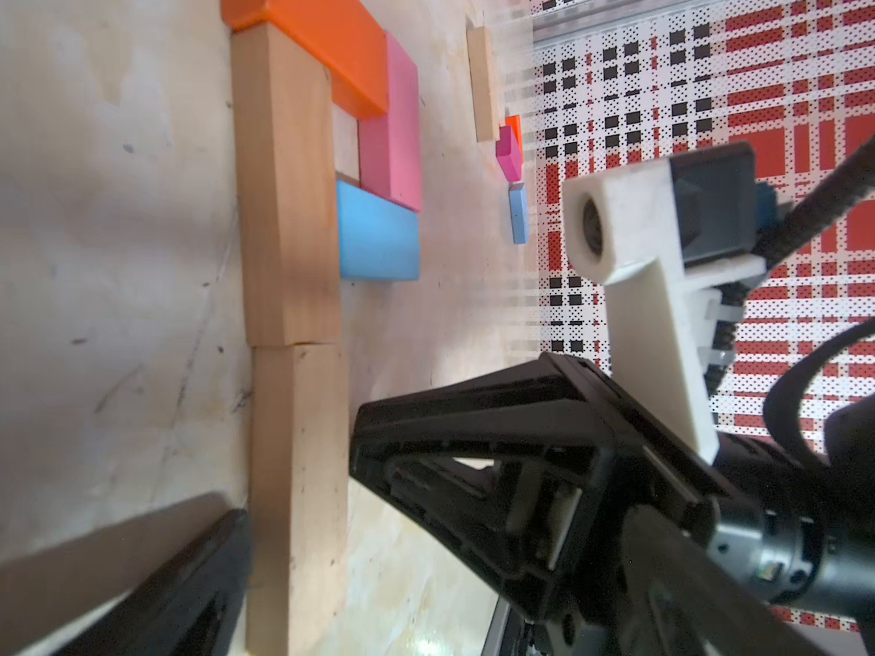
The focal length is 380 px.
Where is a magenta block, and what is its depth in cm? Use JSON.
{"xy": [390, 149], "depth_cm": 14.7}
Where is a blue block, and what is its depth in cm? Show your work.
Position in the image: (378, 227)
Opposite edges: (378, 197), (378, 279)
Apparent size = 279 - 197 = 82 px
Real size ≈ 2.8 cm
Distance from the camera = focal length · real size / apparent size = 380 · 2.8 / 82 = 13.0 cm
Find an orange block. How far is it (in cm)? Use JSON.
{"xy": [306, 2], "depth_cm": 10.2}
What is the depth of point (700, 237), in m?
0.107
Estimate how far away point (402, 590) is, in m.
0.181
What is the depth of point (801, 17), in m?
0.572
